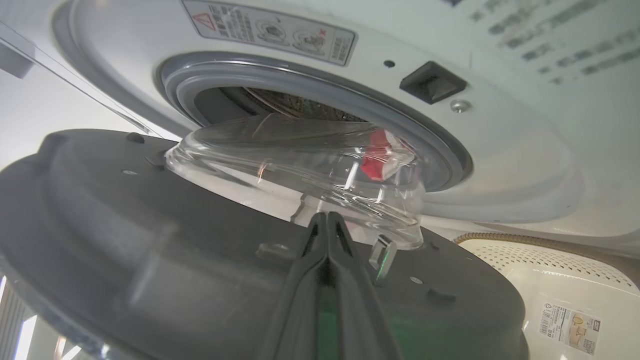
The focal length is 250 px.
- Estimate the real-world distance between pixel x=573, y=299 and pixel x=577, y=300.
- ~0.8 cm
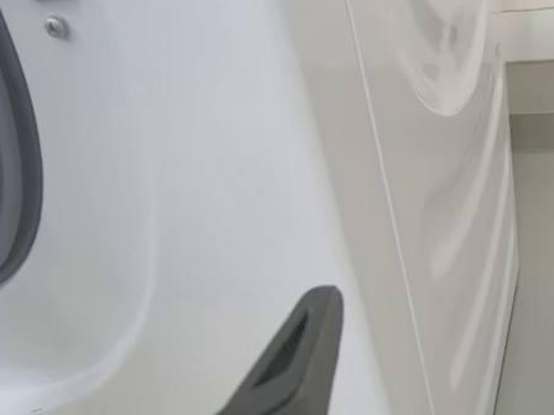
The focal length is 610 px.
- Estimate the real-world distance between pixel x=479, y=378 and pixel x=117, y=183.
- ~33.8 cm
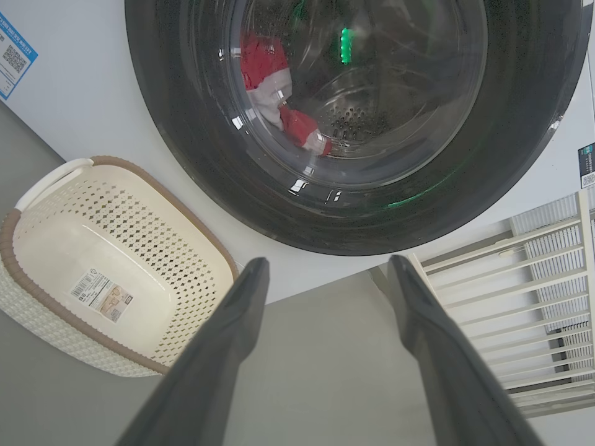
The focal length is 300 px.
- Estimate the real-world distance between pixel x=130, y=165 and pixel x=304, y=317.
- ~68.2 cm
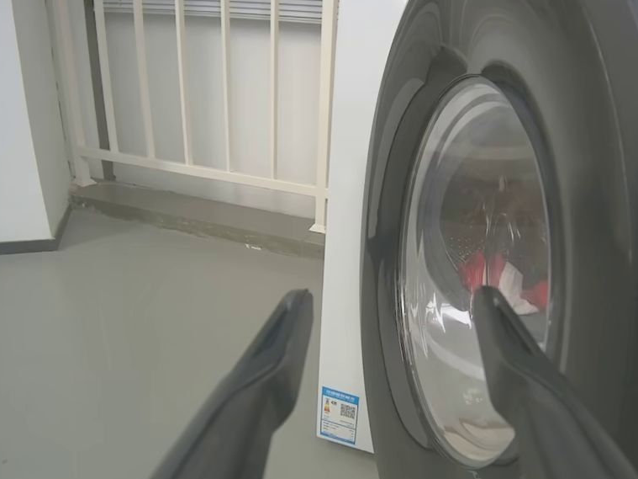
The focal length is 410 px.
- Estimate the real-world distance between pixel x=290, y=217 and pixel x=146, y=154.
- ~63.6 cm
